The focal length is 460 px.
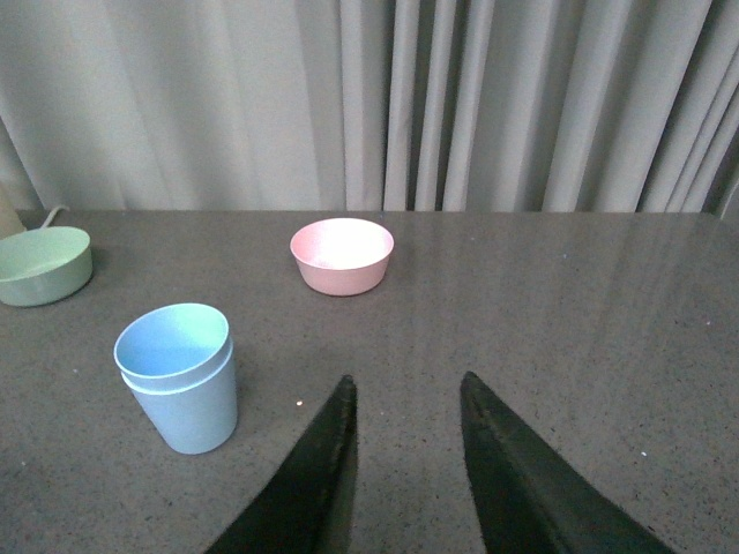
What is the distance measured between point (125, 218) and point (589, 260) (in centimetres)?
65.5

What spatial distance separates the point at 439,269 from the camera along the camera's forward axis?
0.562 meters

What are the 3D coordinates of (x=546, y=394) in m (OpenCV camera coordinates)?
(0.152, 0.096, 0.394)

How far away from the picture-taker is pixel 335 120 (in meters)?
0.631

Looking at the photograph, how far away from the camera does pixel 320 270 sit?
0.492m

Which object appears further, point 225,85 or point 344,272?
point 225,85

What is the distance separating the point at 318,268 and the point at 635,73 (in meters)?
0.493

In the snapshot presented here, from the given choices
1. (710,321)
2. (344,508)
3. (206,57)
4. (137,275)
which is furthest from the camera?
(206,57)

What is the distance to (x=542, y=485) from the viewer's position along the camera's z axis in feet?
0.217

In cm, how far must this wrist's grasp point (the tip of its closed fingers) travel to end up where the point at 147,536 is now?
28.3

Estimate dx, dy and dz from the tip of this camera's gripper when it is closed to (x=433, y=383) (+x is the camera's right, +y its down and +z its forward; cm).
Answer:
(4.8, 6.6, 30.3)

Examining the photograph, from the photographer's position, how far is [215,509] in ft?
1.013

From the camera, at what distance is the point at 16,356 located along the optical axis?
43.5cm

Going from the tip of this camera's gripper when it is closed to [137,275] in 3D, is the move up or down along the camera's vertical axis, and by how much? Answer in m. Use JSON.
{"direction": "up", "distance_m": 0.031}

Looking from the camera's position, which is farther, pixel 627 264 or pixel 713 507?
pixel 627 264

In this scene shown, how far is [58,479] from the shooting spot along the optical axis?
32.7 centimetres

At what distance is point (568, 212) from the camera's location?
70.2 cm

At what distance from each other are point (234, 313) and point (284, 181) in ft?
0.886

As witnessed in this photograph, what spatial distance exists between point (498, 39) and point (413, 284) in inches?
12.96

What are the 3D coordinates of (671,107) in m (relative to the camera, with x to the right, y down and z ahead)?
(0.396, -0.229, 0.598)

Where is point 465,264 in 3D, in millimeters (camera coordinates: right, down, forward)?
(120, -22, 573)

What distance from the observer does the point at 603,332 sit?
0.463 metres

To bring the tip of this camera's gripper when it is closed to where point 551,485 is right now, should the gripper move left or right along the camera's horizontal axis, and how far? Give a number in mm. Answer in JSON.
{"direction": "right", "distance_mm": 18}

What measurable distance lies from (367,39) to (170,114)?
0.293 m

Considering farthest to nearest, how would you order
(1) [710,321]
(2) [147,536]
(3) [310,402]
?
(1) [710,321] → (3) [310,402] → (2) [147,536]

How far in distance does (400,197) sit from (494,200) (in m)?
0.152

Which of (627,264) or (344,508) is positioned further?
(627,264)
